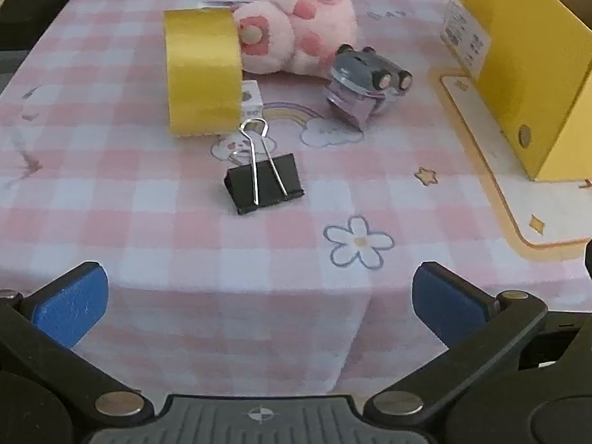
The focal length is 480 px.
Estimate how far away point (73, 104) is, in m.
0.345
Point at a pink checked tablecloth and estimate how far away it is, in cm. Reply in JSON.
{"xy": [124, 189], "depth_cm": 28.4}
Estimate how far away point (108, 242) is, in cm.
25.4
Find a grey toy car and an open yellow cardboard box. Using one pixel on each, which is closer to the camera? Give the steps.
Grey toy car: at (364, 86), depth ≈ 30.6 cm
Open yellow cardboard box: at (586, 67), depth ≈ 23.9 cm
Compare the depths: 23.9 < 30.6
Answer: open yellow cardboard box
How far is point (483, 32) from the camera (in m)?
0.373
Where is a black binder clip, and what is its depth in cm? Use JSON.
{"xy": [263, 176], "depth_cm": 27.8}
